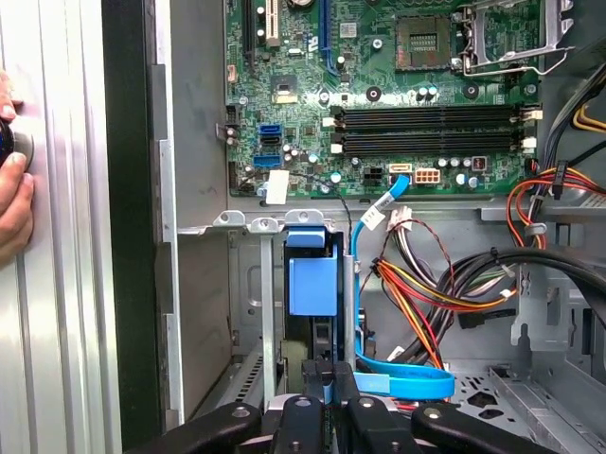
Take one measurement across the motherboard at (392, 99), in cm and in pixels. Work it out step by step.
Real size ≈ 24.4 cm
Endpoints: (226, 99), (538, 99)
Apparent size = 538 - 226 = 312 px
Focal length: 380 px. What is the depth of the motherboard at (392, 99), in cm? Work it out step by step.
Distance = focal length * real size / apparent size = 380 * 24.4 / 312 = 29.7 cm
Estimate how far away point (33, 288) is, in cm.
35.4
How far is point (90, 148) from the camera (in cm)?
34.1
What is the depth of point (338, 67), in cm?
29.4
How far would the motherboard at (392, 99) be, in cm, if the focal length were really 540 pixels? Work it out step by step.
Distance = focal length * real size / apparent size = 540 * 24.4 / 312 = 42.2 cm
